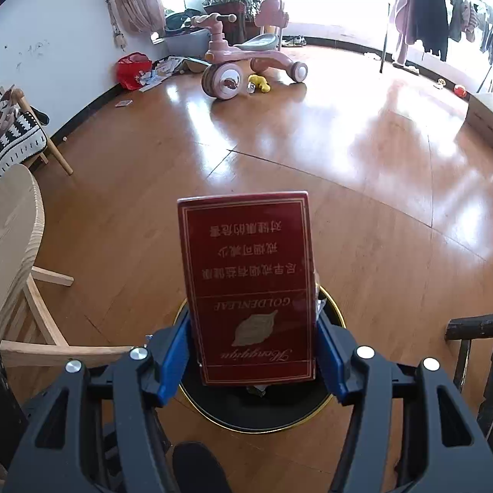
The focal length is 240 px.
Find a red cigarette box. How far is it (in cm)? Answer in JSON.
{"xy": [246, 247], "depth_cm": 9.4}
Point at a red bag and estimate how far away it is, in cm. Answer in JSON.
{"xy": [137, 64], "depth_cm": 135.7}
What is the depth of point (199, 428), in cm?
44.5
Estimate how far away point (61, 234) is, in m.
0.785
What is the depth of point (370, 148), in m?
0.851
